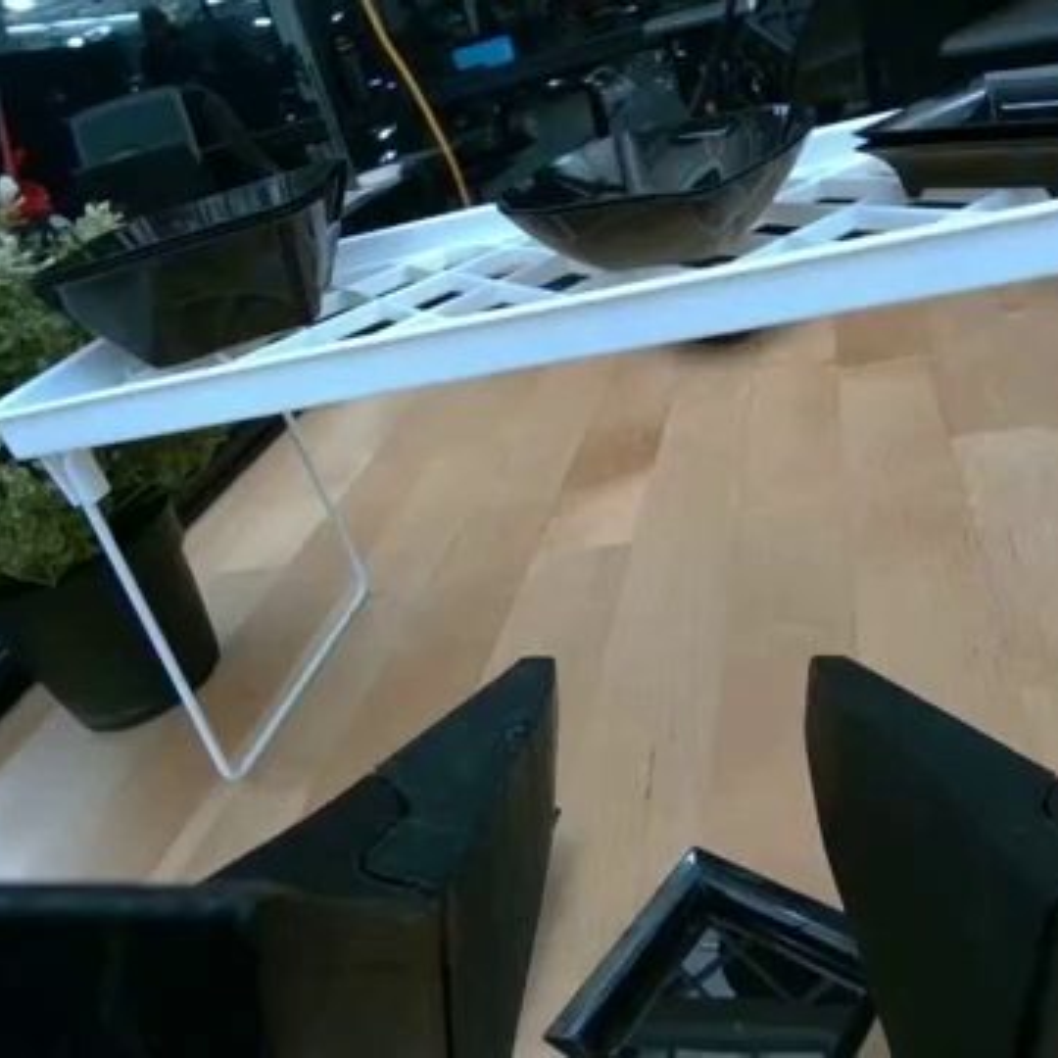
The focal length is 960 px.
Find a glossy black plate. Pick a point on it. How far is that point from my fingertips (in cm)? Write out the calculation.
Where the fingertips would meet: at (681, 705), depth ≈ 11.0 cm
Glossy black plate: at (627, 224), depth ≈ 23.0 cm
Ahead = object depth − fingertip depth = 23.0 − 11.0 = 12.0 cm
Right of the fingertips ≈ -0.2 cm
Down from the fingertips ≈ -9.5 cm
Straight-line distance = √(ahead² + right² + down²) = √(12.0² + (-0.2)² + (-9.5)²) = 15.3 cm
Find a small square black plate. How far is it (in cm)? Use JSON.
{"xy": [724, 980], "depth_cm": 22.7}
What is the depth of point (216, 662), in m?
0.422
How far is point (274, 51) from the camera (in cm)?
303.3
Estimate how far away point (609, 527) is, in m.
0.443
